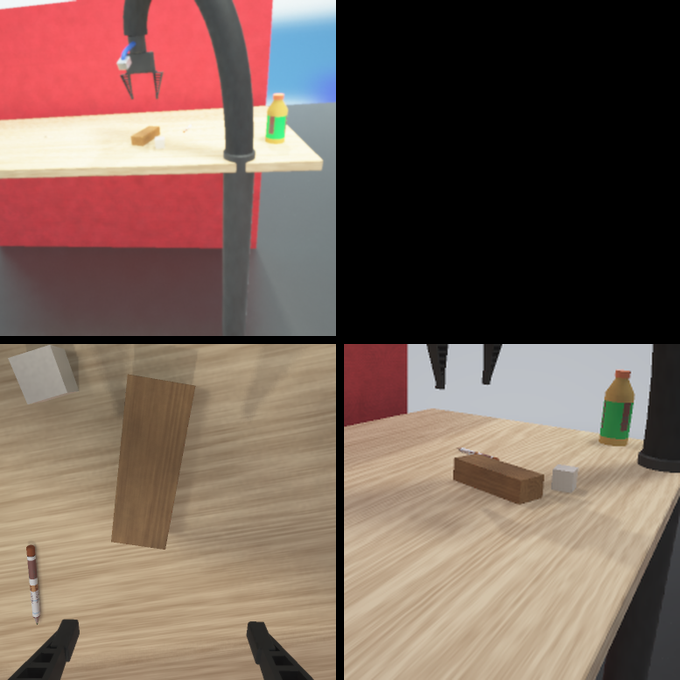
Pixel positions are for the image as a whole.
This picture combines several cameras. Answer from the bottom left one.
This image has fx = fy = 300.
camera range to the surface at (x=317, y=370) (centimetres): 23.0
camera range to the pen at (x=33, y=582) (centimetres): 29.9
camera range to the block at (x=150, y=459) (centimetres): 22.3
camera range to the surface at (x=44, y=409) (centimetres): 24.0
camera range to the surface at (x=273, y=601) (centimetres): 31.7
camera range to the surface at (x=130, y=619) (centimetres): 32.8
